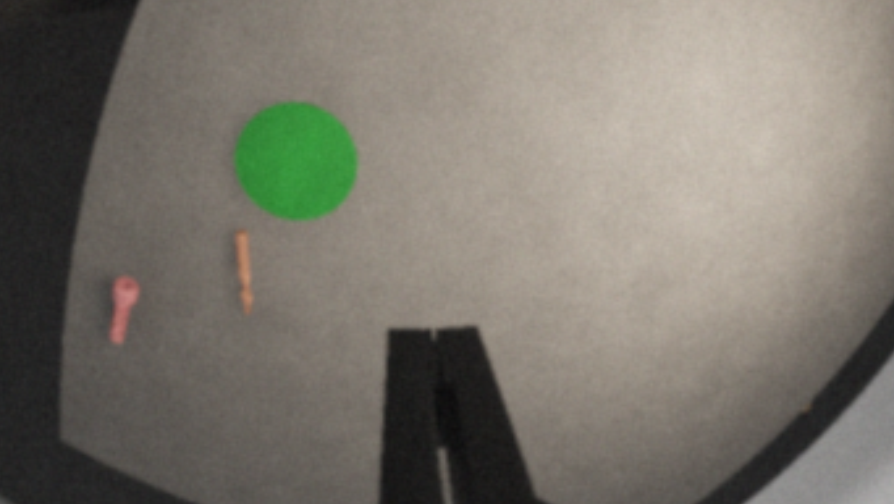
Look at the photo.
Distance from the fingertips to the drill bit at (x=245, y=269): 33.0 cm.
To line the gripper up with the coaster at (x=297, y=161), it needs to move 7.5 cm to the left.
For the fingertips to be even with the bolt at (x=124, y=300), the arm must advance 25.3 cm.
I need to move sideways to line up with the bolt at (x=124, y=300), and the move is 25.8 cm to the left.
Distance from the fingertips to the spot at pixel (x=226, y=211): 32.3 cm.
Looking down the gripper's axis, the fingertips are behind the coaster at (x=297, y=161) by 27.0 cm.
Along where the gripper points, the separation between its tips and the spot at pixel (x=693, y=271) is 27.3 cm.
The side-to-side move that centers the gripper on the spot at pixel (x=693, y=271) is 31.4 cm to the right.
